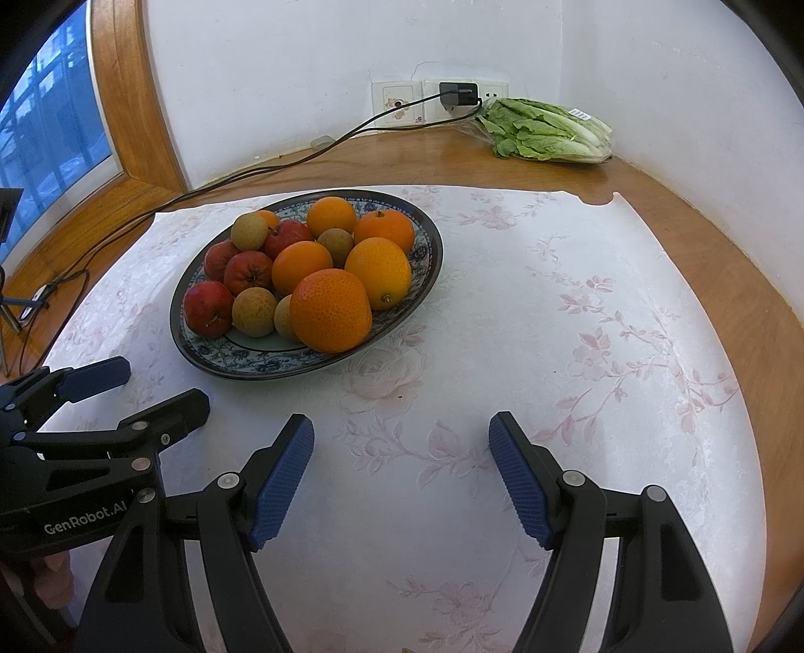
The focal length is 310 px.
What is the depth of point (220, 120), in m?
0.328
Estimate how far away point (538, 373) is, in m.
0.136
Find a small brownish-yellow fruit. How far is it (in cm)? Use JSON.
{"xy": [255, 305], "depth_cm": 14.1}
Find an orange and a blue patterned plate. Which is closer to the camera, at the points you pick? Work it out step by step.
Orange: at (330, 311), depth ≈ 11.7 cm
Blue patterned plate: at (238, 356), depth ≈ 14.3 cm
Compare the depths: 11.7 < 14.3
Closer to the camera: orange
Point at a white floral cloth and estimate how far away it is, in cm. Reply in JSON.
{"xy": [557, 316], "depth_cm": 15.6}
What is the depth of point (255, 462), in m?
0.080
